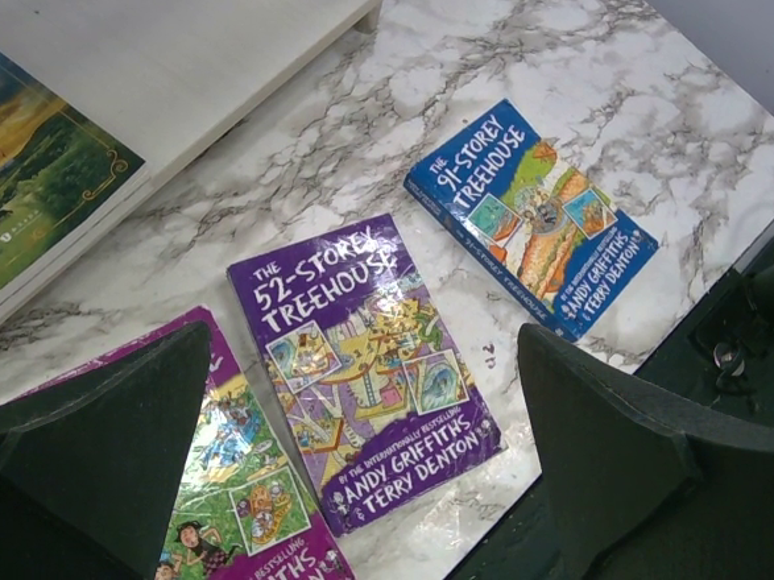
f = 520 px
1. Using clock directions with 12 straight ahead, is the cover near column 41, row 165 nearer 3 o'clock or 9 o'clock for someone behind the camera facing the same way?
9 o'clock
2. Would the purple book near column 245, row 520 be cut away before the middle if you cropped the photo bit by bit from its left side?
yes
